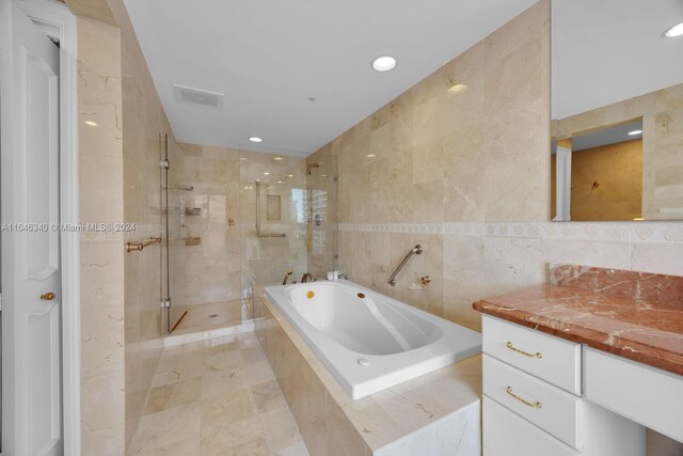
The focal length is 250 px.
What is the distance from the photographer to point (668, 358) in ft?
1.74

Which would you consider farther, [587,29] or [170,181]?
[170,181]

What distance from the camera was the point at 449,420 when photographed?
910 mm

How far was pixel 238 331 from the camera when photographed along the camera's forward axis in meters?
2.74

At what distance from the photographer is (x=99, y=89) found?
1.16 m

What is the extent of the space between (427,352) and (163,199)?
8.39 ft

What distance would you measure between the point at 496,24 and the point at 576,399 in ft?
5.75

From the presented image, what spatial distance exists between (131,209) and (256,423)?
4.73ft

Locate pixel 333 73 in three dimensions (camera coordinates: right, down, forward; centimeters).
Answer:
(-6, -113, 181)

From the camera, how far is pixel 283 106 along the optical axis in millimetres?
2293

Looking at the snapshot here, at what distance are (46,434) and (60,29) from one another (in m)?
1.75

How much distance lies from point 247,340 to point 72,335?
1621 millimetres

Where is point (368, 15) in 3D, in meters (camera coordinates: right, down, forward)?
(0.14, -1.13, 1.32)

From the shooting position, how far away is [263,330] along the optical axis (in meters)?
2.34

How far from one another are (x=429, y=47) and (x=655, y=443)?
2089 mm

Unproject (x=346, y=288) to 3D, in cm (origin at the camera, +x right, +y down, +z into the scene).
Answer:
(5, 60, 245)

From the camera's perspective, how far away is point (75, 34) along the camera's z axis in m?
1.12

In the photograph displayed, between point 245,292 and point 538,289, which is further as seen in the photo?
point 245,292

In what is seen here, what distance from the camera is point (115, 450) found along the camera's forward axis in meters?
1.19

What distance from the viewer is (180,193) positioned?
3129mm

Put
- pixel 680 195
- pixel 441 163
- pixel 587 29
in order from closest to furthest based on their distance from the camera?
pixel 680 195 < pixel 587 29 < pixel 441 163

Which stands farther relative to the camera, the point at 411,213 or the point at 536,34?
the point at 411,213

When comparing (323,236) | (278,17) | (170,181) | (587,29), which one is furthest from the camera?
(323,236)
